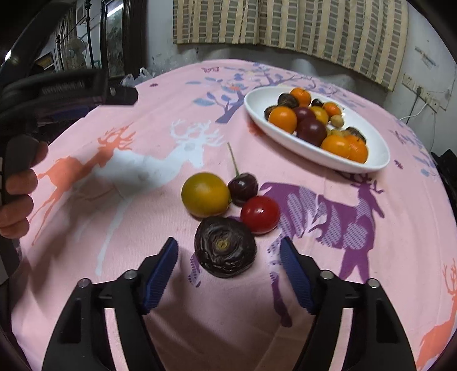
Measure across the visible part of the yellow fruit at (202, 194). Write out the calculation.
True span ≈ 3.9 cm
Opposite edges: (181, 199), (228, 190)
Span in the image = √((228 − 181)² + (199 − 190)²) = 48 px
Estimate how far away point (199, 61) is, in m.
1.00
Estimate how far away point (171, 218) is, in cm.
15.0
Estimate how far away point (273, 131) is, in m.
0.18
